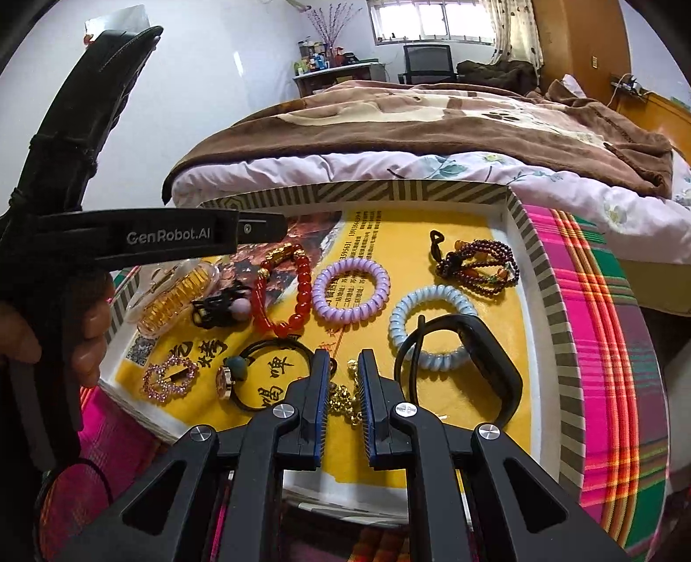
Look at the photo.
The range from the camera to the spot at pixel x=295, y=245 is 213 millimetres.
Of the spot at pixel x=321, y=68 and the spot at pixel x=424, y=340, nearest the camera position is the spot at pixel x=424, y=340.
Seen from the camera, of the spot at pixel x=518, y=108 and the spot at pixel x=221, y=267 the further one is the spot at pixel x=518, y=108.
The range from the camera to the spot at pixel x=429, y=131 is 568 millimetres.
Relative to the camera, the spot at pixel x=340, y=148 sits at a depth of 545 millimetres.
